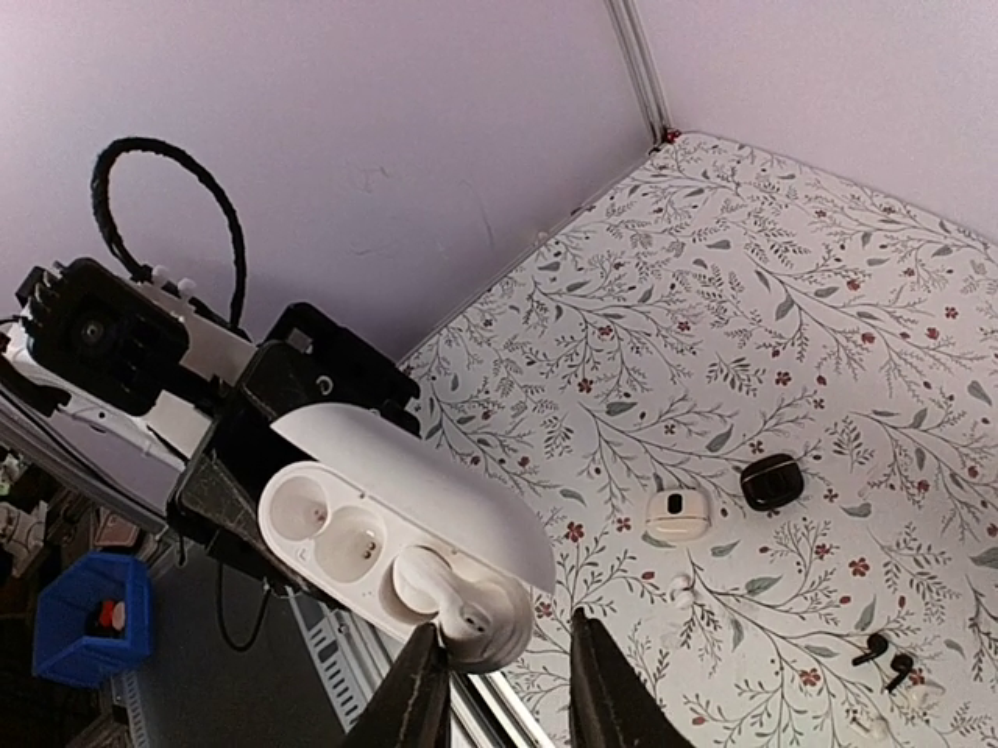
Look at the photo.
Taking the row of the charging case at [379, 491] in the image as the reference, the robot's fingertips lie below it.
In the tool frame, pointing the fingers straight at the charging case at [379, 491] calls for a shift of 2.3 cm left and 2.8 cm up.
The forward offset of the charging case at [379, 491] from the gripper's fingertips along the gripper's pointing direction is 1.3 cm.
